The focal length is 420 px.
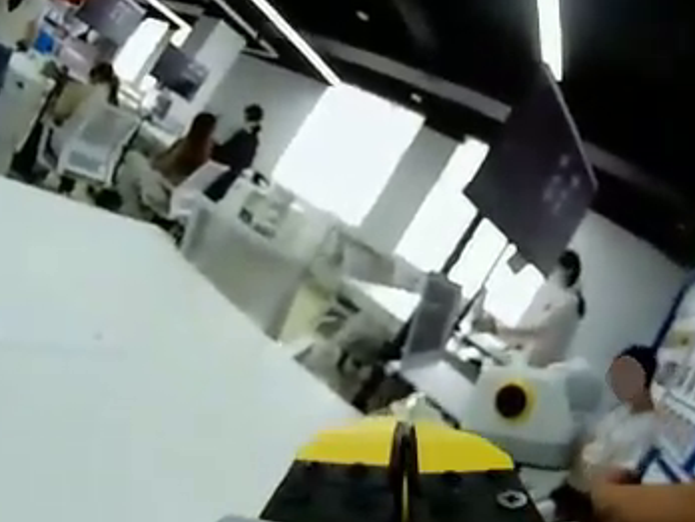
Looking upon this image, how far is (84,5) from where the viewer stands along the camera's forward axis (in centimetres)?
218.8

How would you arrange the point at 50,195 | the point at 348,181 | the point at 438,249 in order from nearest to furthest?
the point at 50,195 → the point at 438,249 → the point at 348,181

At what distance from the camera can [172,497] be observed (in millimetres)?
400

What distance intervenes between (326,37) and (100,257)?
4.610 metres

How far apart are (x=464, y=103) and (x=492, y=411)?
4.363 meters

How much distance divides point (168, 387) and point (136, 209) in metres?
2.858

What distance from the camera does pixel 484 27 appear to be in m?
2.917

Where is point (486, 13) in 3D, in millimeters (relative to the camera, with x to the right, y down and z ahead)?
(1024, -1905, 2727)

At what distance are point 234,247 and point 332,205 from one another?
4.321 m

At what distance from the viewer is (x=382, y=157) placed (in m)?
5.322

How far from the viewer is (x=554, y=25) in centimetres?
176.8

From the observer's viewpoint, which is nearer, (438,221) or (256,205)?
(256,205)

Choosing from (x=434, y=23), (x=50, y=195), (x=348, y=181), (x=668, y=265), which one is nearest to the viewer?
(x=50, y=195)

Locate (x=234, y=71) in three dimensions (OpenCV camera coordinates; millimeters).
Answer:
(-1947, -3049, 6310)

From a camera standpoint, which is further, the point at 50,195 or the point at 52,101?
the point at 52,101

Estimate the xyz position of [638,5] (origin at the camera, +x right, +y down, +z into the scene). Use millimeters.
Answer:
(1600, -1434, 1636)

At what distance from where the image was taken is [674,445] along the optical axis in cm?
189.5

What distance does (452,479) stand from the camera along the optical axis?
7.7cm

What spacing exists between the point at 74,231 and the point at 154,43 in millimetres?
6283

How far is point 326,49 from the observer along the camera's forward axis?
4675 millimetres

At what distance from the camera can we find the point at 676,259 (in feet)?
11.673

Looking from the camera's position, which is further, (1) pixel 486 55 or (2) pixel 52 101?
(1) pixel 486 55

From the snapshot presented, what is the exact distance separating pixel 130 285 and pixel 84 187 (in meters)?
2.506
